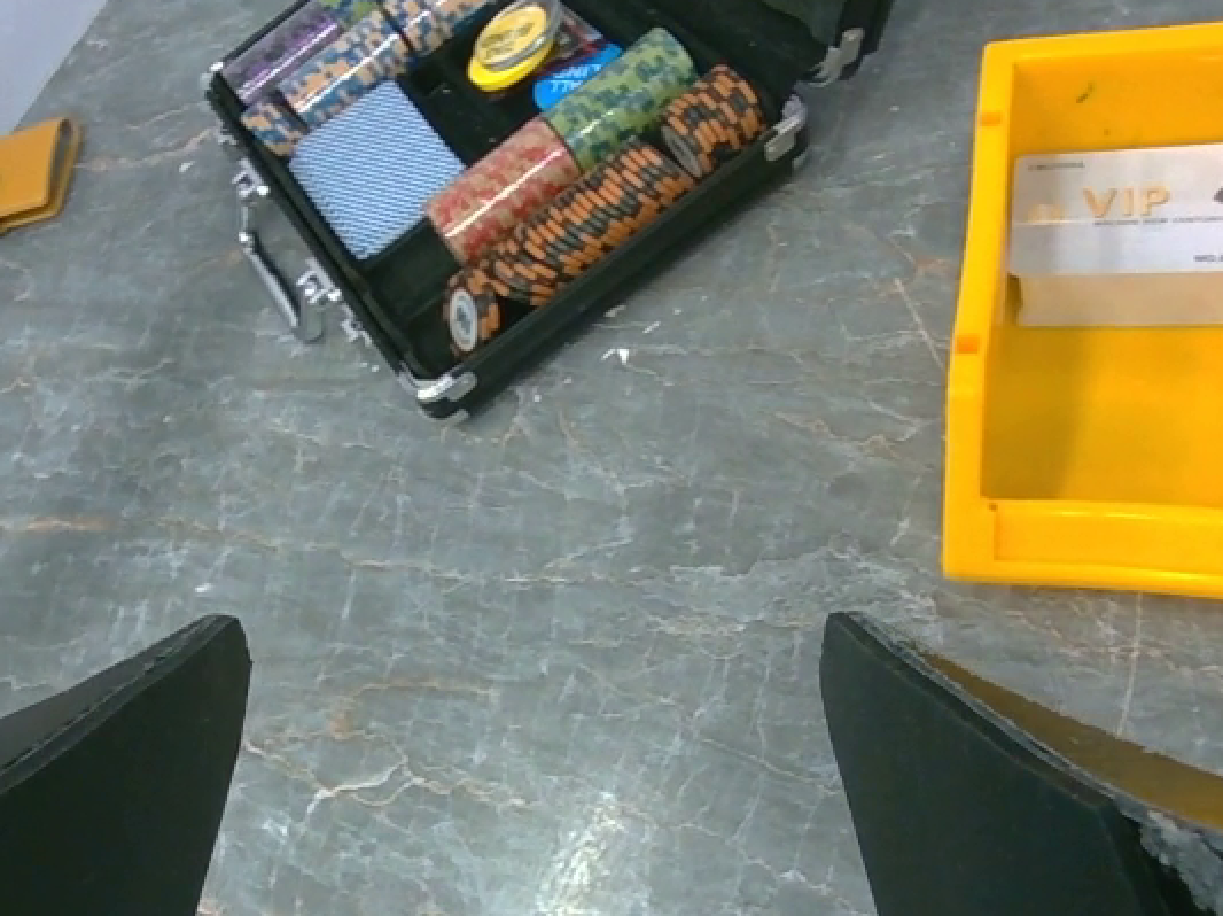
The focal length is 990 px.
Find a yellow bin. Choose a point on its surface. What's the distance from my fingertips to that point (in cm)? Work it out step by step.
Where the fingertips would meet: at (533, 634), depth ≈ 14.9 cm
Yellow bin: at (1185, 460), depth ≈ 33.6 cm
Forward = object depth - fingertip depth = 33.6 - 14.9 = 18.7 cm
Right of the fingertips ≈ 22.1 cm
Down from the fingertips ≈ -3.8 cm
Total distance = √(forward² + right² + down²) = √(18.7² + 22.1² + (-3.8)²) = 29.2 cm
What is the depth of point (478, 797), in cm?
37.4
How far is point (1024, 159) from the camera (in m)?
0.37
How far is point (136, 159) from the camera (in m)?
0.62
